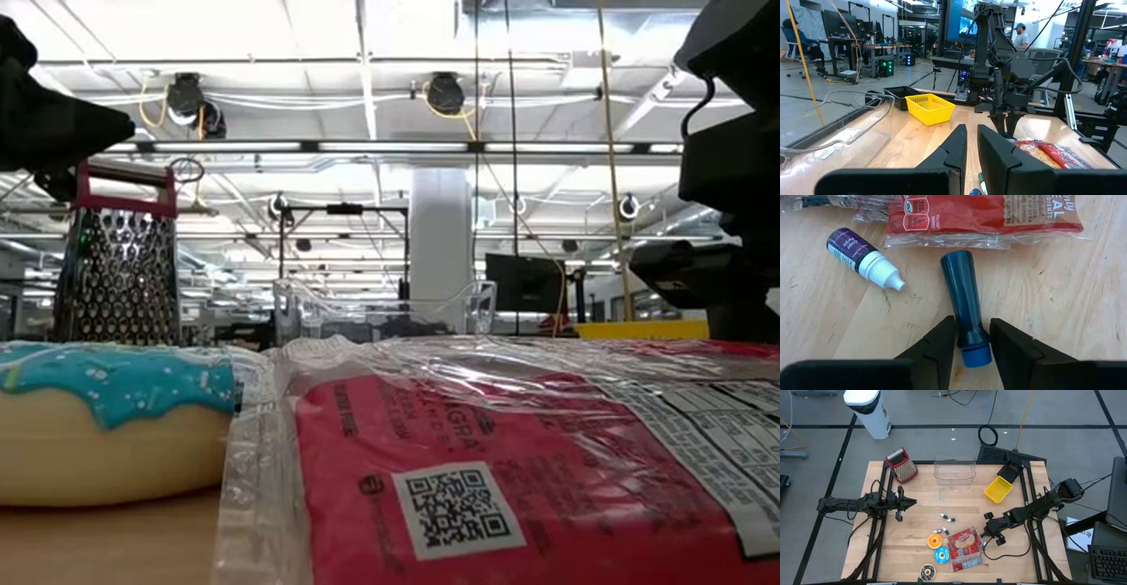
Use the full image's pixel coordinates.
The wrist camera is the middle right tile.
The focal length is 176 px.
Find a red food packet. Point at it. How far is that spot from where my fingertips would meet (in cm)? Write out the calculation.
Where the fingertips would meet: pixel (971, 323), depth ≈ 10.9 cm
Red food packet: pixel (980, 217), depth ≈ 8.9 cm
Ahead = object depth − fingertip depth = 8.9 − 10.9 = -2.0 cm
Right of the fingertips ≈ 0.3 cm
Down from the fingertips ≈ -5.8 cm
Total distance = √(ahead² + right² + down²) = √((-2.0)² + 0.3² + (-5.8)²) = 6.1 cm
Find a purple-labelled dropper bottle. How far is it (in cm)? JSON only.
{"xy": [861, 257], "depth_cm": 9.1}
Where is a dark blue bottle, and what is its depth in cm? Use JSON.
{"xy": [963, 292], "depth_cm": 9.1}
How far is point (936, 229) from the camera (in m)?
0.088
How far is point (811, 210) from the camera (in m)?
0.098
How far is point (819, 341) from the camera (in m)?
0.093
